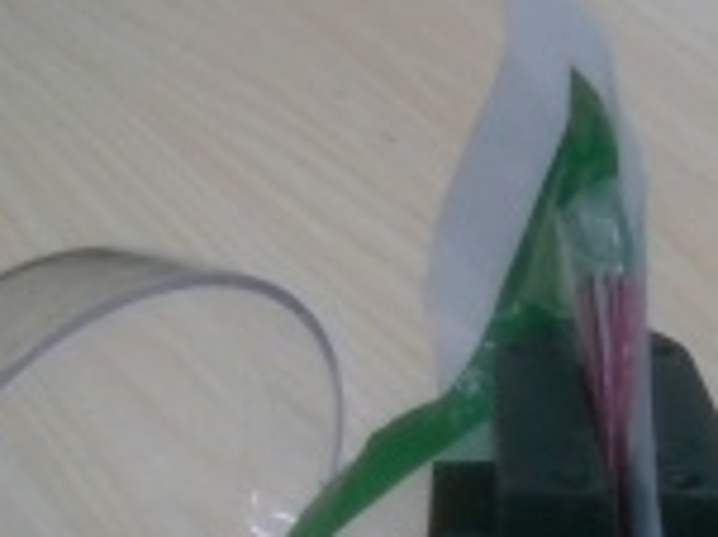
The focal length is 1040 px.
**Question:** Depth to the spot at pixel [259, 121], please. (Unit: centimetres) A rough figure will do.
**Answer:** 42 centimetres

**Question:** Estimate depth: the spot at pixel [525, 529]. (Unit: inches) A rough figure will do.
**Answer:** 3 inches

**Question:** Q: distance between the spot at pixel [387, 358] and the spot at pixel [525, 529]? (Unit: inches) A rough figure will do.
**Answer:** 10 inches

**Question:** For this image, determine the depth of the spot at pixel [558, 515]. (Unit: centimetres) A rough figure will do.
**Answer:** 8 centimetres

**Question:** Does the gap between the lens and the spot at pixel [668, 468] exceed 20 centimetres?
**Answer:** Nope

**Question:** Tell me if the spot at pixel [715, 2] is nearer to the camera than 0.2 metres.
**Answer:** Nope

